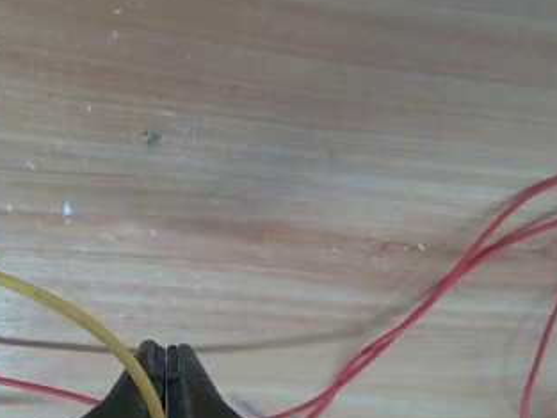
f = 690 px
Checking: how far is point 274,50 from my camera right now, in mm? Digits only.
164
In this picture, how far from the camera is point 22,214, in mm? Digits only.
158
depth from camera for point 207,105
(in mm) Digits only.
163
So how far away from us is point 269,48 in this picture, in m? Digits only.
0.163
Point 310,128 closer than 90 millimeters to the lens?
no
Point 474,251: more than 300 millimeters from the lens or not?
no
